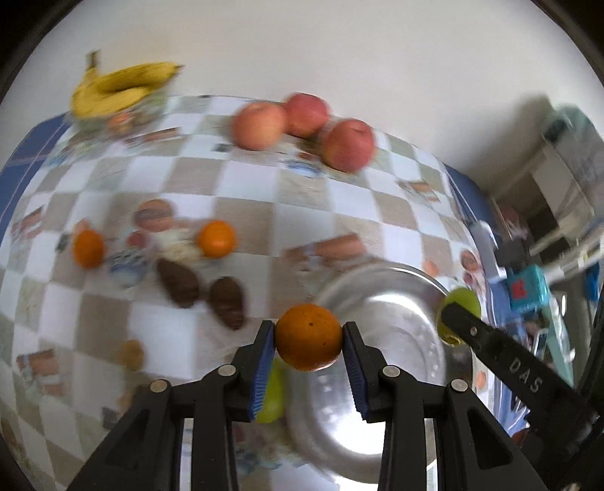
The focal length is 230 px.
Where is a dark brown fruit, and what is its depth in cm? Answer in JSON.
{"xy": [225, 300], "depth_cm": 16.8}
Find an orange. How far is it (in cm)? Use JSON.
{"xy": [307, 333], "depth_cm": 10.4}
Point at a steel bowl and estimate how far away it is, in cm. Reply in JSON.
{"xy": [393, 302], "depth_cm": 23.8}
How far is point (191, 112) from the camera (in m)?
0.279
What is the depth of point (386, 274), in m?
0.220
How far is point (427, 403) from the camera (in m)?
0.062
